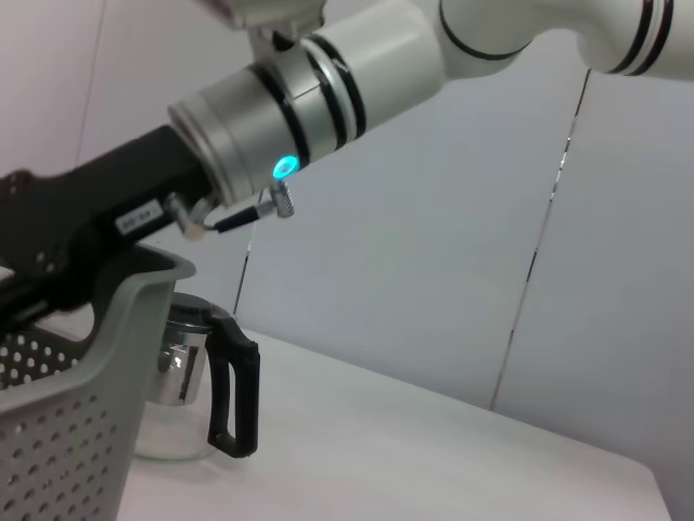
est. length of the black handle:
10.8 centimeters
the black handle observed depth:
50.8 centimeters
